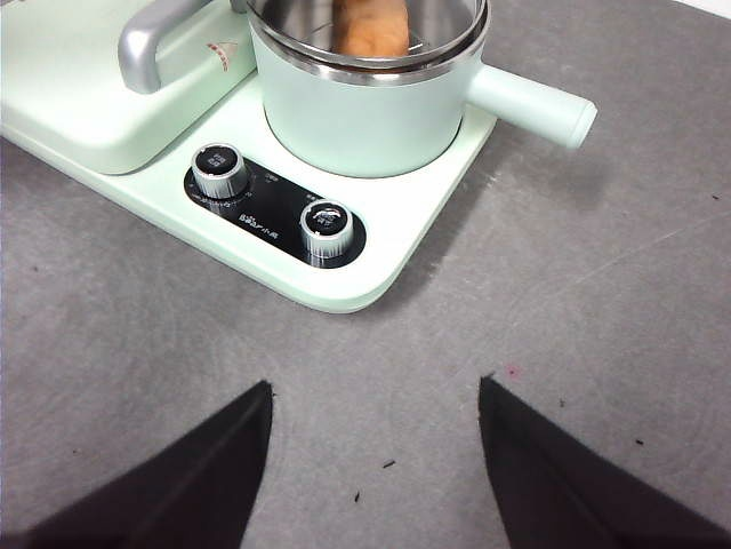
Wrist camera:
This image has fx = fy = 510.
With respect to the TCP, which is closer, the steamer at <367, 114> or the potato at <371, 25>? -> steamer
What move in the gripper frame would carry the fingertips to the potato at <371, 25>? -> 2 mm left, 100 mm up, 258 mm forward
